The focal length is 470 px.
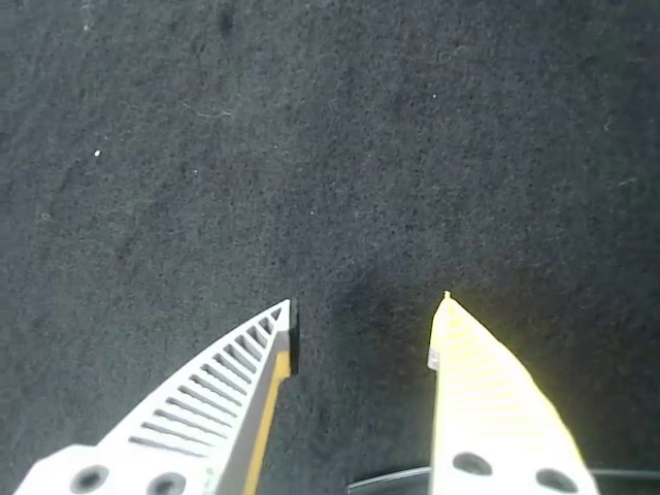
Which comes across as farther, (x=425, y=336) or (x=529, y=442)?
(x=425, y=336)

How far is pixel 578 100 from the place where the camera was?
12.7 cm

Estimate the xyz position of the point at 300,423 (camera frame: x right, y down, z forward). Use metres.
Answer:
(-0.006, 0.055, 0.142)

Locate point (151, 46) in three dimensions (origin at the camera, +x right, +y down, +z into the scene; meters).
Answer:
(-0.057, -0.066, 0.160)

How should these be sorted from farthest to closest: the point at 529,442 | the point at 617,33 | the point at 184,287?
the point at 184,287 > the point at 617,33 > the point at 529,442

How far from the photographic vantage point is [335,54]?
14.4 cm

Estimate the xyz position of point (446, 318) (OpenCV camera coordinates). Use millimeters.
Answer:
(31, 19, 114)

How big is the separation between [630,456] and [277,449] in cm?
9.6

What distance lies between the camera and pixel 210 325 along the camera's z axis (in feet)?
0.494

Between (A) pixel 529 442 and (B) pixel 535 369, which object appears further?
(B) pixel 535 369

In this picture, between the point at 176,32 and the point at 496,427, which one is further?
the point at 176,32

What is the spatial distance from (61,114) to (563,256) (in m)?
0.170

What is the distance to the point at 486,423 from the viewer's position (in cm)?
8.3

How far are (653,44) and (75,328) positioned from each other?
19.5 centimetres

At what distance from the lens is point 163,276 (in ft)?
0.510

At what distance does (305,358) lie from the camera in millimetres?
142

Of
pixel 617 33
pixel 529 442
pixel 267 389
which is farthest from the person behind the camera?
pixel 617 33

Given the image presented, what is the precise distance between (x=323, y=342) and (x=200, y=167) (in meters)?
0.069

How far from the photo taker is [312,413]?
141mm

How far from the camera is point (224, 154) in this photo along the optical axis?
152 millimetres

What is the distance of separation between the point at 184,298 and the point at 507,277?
0.326 feet

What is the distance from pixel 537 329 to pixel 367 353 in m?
0.047

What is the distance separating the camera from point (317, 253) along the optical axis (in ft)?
0.468
